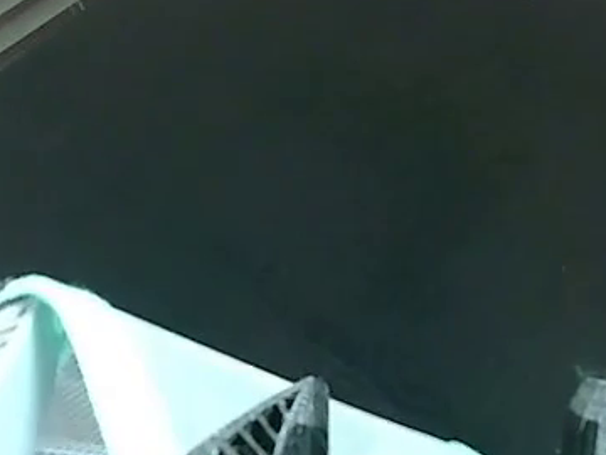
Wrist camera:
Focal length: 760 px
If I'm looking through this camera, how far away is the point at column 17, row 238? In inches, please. The depth is 18.2 in.
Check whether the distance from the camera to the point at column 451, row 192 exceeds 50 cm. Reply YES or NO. NO
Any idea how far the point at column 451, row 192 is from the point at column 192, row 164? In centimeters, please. approx 15.8 cm
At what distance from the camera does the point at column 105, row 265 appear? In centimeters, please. Somewhere near 43.0 cm.
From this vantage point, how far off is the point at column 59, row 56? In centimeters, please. Approximately 56.8 cm.
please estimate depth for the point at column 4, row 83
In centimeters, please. Somewhere near 56.6 cm.
